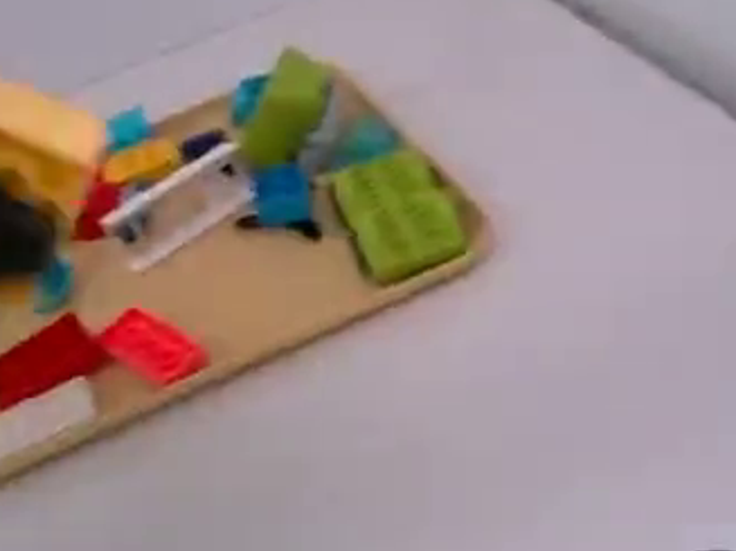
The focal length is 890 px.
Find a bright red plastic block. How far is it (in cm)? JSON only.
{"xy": [149, 347], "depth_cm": 49.1}
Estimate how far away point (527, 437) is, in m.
0.40
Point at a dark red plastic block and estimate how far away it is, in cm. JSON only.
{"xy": [41, 360], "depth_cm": 49.2}
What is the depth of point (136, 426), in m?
0.47
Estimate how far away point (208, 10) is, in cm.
77.2
